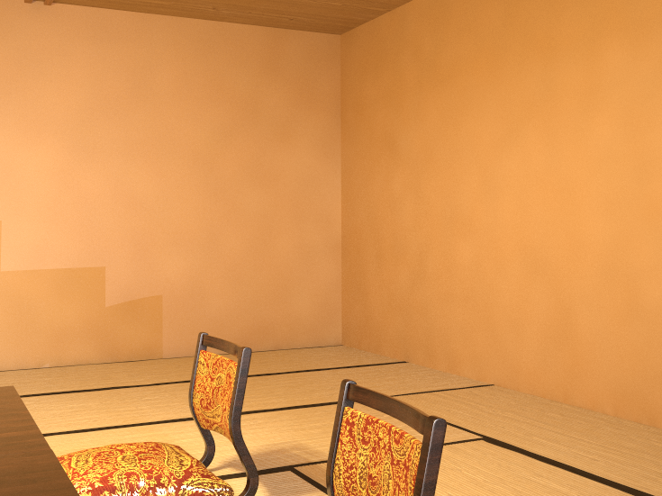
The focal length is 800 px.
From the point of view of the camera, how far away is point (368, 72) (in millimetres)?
6095

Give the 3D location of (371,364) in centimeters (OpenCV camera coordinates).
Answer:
(28, 81, 557)

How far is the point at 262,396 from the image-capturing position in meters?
4.47

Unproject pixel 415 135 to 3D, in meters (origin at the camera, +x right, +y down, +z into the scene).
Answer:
(0.58, -0.77, 5.54)

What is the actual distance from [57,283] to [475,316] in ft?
9.36

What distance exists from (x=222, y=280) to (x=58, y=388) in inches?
65.9

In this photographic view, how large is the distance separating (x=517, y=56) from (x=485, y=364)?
71.5 inches

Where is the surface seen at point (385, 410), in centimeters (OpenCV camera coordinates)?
(13, 38, 186)

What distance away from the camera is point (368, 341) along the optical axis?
20.1 feet

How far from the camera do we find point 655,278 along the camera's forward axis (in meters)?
3.77

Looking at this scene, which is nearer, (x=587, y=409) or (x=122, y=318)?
(x=587, y=409)

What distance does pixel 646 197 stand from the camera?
3.81 m

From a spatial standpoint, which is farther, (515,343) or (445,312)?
(445,312)

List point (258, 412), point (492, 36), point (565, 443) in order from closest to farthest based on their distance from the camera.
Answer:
point (565, 443), point (258, 412), point (492, 36)

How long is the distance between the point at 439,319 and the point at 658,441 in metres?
1.98

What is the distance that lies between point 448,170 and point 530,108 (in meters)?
0.82

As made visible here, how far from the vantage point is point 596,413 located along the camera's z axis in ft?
13.3

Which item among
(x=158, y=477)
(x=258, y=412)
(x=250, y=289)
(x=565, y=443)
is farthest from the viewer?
(x=250, y=289)

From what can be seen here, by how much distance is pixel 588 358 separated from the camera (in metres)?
4.13

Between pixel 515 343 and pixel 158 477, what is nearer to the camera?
pixel 158 477

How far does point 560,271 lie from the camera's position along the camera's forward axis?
14.1 ft

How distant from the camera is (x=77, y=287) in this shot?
219 inches

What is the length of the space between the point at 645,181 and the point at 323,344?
3241mm
